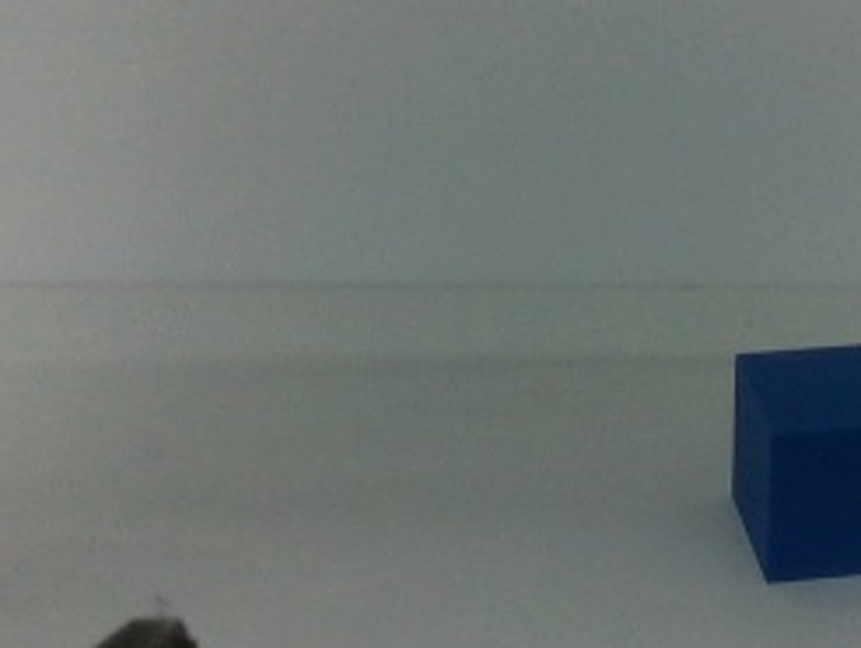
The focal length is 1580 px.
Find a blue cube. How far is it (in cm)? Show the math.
Location: (841, 425)
Edge pixels: (838, 348), (838, 576)
Apparent size = 576 - 348 = 228 px
Real size ≈ 6.8 cm
Distance from the camera = focal length · real size / apparent size = 1580 · 6.8 / 228 = 47.1 cm
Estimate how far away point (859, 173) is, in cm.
62.8
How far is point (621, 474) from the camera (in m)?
0.521
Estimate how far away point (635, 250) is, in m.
0.645
